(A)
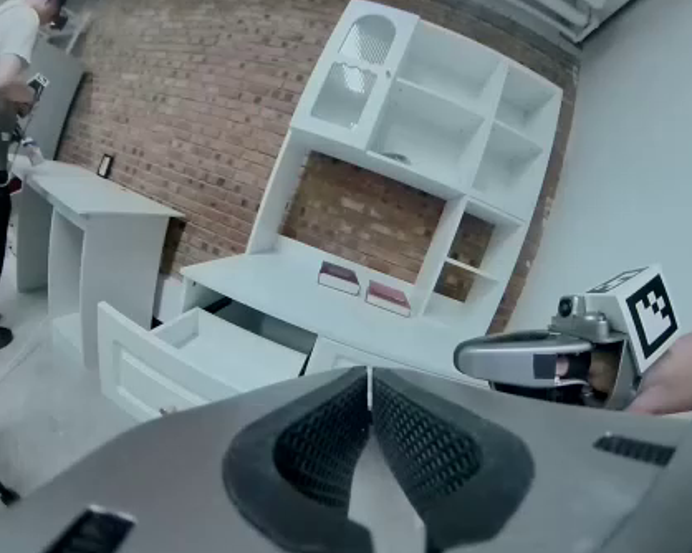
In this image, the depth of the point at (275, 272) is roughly 34.1 in.
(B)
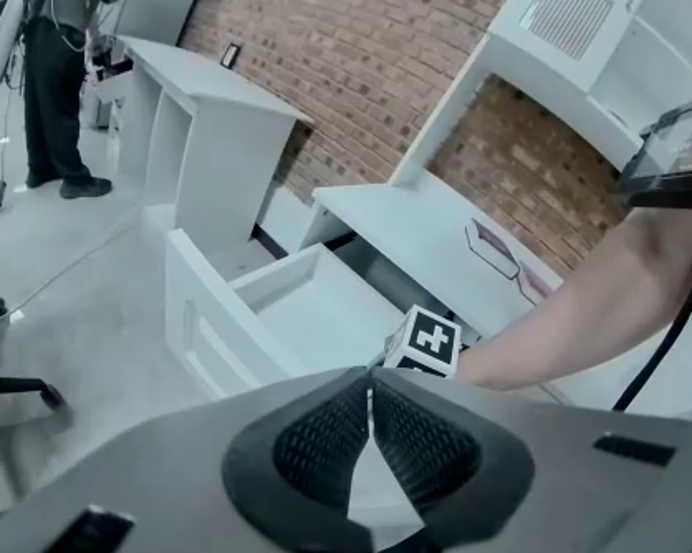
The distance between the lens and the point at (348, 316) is 20.8 in.
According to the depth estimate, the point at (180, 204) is 32.8 in from the camera.
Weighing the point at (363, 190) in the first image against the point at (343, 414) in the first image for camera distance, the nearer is the point at (343, 414) in the first image.
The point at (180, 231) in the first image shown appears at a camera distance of 49.5 in.
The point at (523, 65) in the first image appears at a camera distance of 35.7 in.
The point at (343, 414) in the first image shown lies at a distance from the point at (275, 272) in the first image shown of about 32.0 in.
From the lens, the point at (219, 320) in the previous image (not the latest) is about 26.6 in away.
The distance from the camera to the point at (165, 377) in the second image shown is 28.5 in.
